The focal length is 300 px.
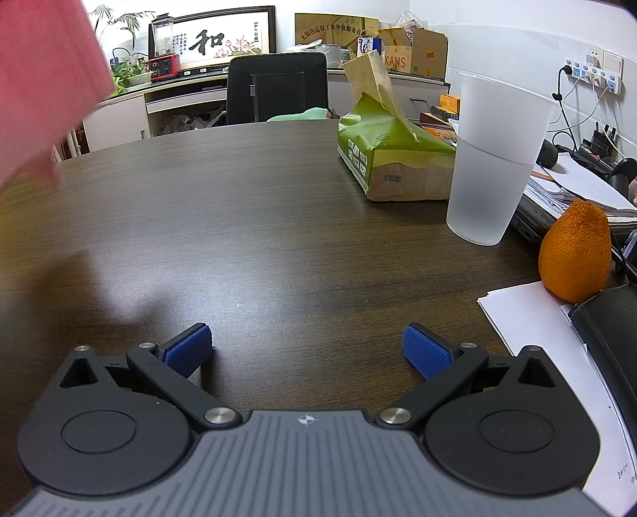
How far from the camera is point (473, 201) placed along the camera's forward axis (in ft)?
0.70

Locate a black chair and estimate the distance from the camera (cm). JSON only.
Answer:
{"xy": [278, 93], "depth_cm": 117.0}

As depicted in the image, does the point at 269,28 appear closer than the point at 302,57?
No

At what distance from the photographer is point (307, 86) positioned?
45.51 inches

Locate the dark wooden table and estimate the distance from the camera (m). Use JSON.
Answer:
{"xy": [278, 207], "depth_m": 0.268}

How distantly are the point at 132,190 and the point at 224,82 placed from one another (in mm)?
1384

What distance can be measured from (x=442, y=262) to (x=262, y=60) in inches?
50.82

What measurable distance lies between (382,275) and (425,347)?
0.09m

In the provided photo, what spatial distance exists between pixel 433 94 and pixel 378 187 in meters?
1.60

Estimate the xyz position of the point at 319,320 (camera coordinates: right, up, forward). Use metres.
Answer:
(0.004, -0.034, 0.170)

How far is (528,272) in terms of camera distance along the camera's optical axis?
0.20 m

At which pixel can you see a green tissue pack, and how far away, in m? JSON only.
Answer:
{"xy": [390, 158], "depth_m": 0.253}

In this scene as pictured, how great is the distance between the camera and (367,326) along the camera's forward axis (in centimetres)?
16.6

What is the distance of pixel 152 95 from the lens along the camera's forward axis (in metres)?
1.25

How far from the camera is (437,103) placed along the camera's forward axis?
4.776ft

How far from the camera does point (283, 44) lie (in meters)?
1.62

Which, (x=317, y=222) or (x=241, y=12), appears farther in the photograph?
(x=241, y=12)

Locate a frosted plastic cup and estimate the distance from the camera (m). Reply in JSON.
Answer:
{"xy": [494, 158], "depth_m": 0.180}

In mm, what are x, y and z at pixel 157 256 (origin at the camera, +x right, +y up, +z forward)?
(-122, 4, 213)

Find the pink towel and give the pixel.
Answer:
[43,83]

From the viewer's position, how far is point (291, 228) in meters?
0.24

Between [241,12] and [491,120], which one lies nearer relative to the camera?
[491,120]
